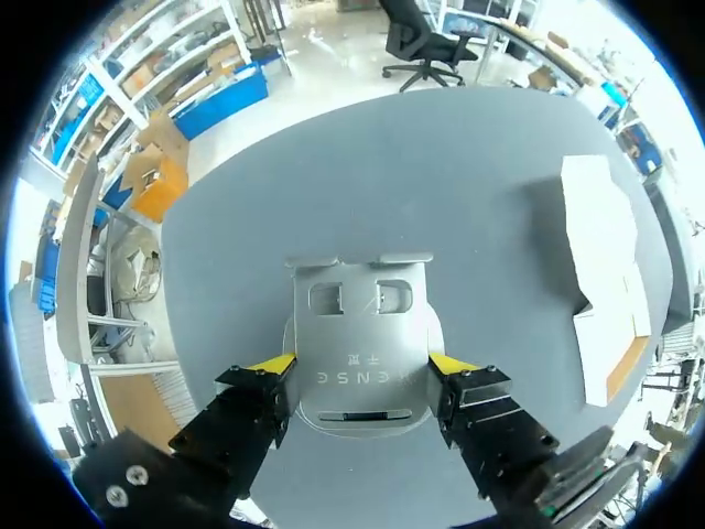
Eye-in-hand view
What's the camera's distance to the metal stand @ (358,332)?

104 mm

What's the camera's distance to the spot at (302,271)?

111 mm

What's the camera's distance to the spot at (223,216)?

258 mm

